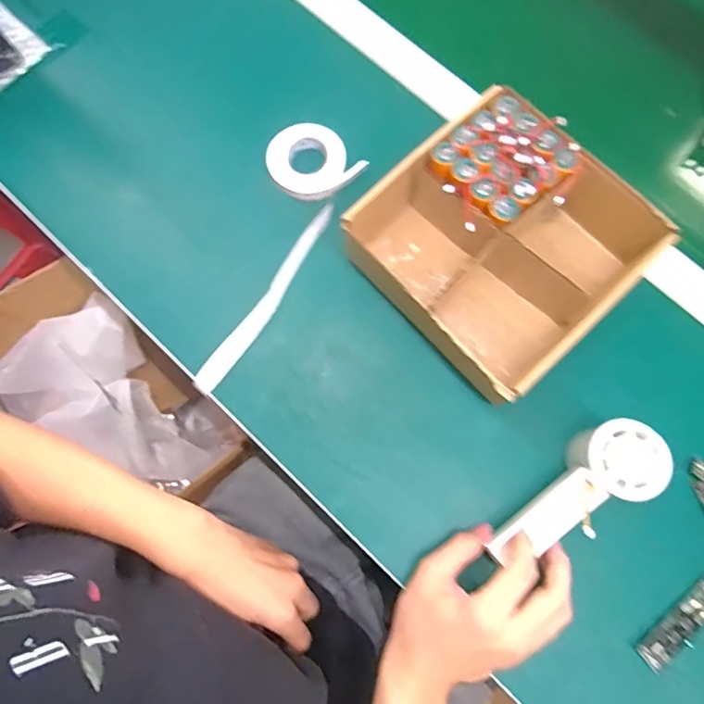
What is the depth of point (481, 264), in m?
0.407
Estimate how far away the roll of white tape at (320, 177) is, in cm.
50.2
